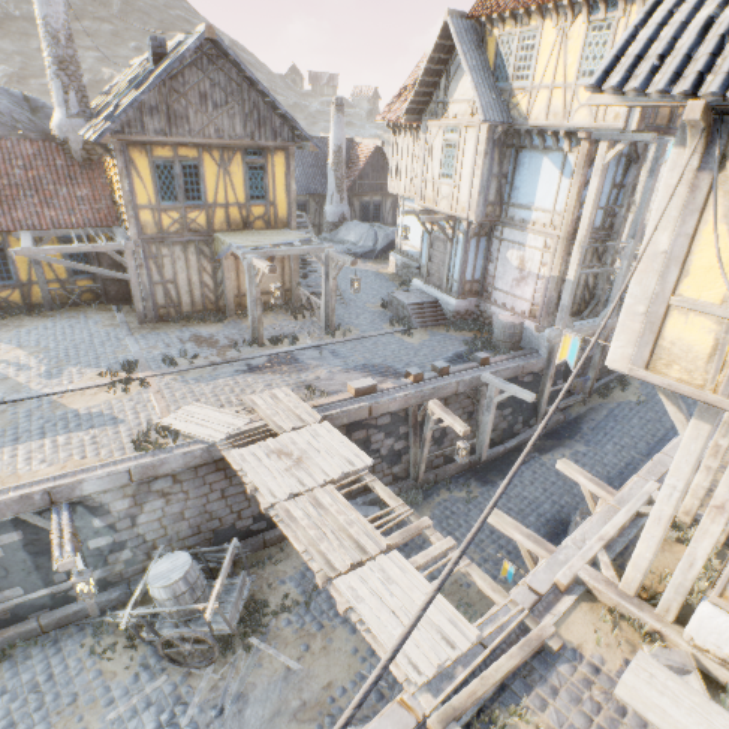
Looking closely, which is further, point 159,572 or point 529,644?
point 159,572

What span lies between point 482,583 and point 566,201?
12215 mm

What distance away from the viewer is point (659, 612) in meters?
6.97

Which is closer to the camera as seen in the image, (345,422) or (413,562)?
(413,562)

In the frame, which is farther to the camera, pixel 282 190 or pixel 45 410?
pixel 282 190

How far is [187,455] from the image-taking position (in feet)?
35.4

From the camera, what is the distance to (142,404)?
12.6 m

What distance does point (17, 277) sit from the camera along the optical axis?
17.9 metres

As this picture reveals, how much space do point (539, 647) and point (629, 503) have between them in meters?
4.11

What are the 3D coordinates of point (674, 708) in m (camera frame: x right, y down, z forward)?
(1.77, 1.97, 2.54)

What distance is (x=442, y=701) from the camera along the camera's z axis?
593 centimetres

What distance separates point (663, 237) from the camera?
214 inches

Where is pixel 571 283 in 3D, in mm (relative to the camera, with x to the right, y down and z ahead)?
(6566, -2513, 15190)

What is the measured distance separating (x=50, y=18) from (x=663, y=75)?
20.3 meters

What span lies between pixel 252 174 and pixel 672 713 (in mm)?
18395

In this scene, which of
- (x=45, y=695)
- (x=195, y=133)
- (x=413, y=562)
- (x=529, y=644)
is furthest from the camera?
(x=195, y=133)

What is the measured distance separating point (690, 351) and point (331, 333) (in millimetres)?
12863

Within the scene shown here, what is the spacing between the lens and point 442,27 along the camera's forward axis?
1633cm

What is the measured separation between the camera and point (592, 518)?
29.7 ft

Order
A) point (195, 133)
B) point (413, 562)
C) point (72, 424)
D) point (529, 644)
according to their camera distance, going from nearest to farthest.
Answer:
point (529, 644), point (413, 562), point (72, 424), point (195, 133)

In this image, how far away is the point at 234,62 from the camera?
15598 mm

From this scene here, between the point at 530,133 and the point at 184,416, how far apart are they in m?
13.5

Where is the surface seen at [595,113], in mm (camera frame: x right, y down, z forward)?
(6245, -6735, 13255)
